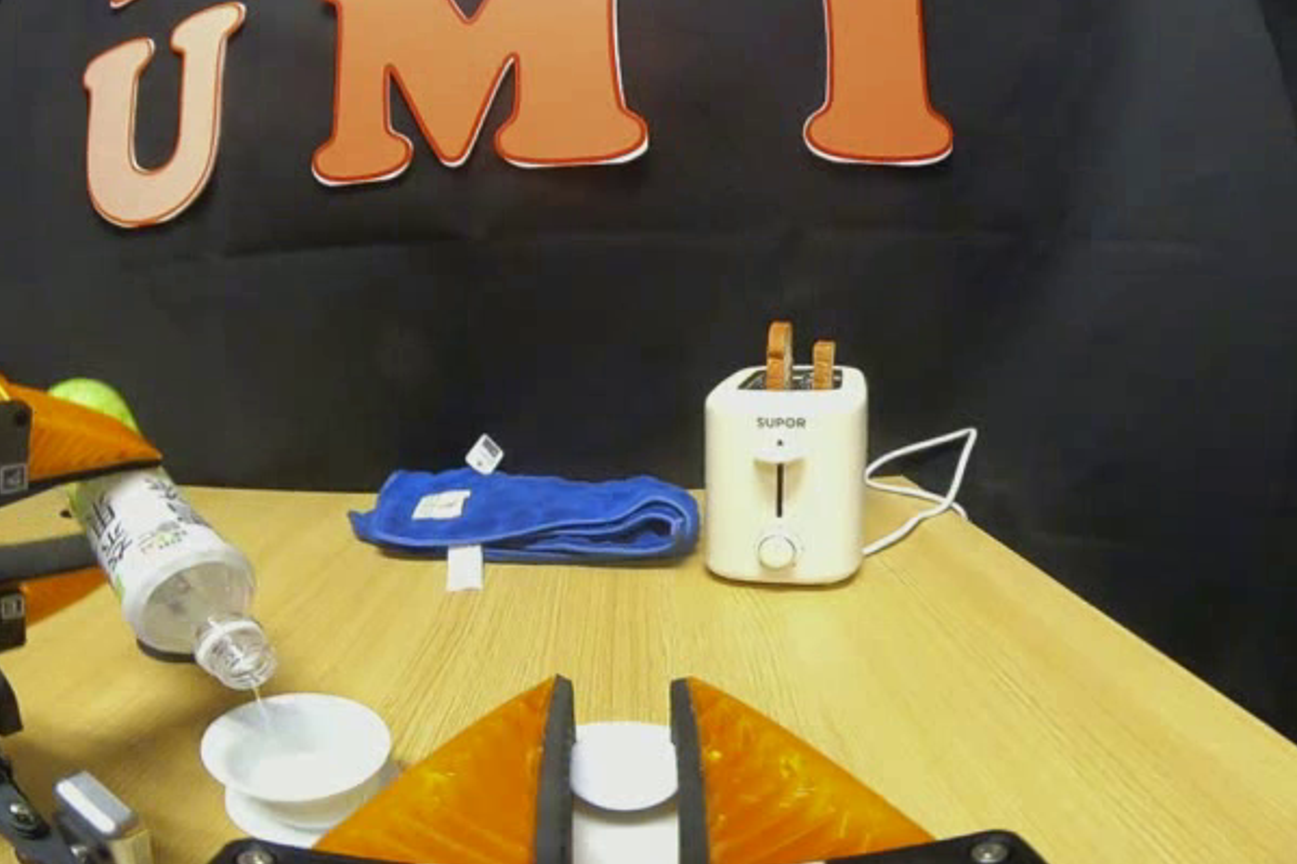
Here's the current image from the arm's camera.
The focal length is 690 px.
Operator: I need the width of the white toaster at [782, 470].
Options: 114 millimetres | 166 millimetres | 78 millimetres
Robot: 114 millimetres
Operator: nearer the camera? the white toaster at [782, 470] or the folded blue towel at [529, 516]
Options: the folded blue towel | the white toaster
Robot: the white toaster
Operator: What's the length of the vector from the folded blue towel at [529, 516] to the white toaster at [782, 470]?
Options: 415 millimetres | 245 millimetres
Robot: 245 millimetres
